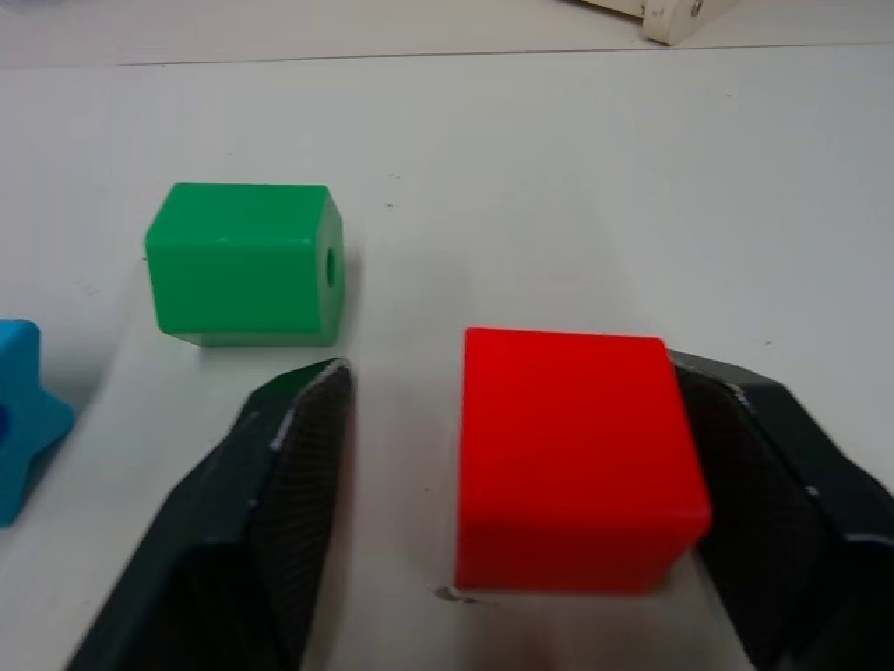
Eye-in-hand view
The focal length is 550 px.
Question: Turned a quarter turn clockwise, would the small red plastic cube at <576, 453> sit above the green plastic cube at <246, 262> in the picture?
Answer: No

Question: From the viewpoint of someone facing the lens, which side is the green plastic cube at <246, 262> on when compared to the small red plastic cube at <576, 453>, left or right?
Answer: Right

